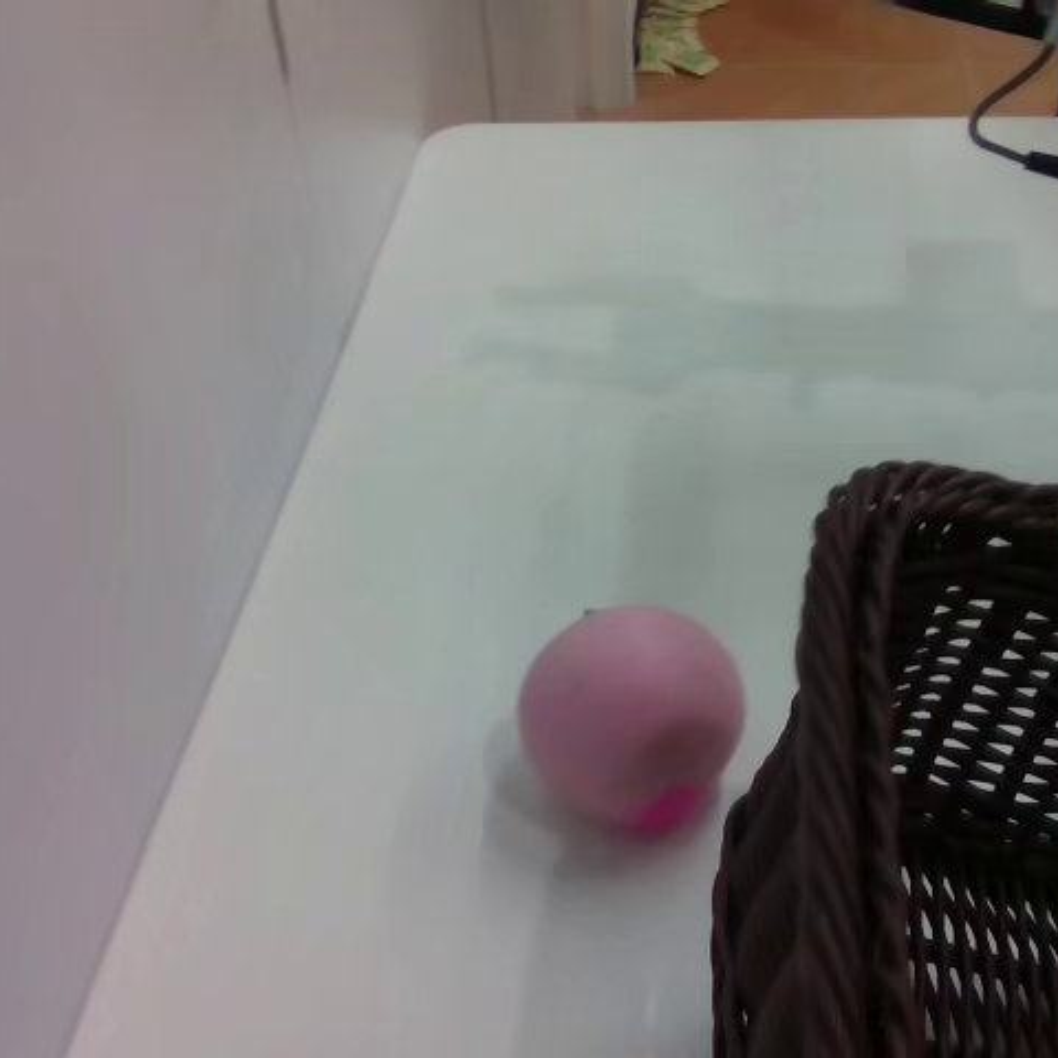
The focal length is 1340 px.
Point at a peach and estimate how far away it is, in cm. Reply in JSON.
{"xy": [633, 719], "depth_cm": 36.4}
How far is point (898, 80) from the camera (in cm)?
219.0
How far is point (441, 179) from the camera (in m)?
0.700
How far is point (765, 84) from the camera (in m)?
2.211
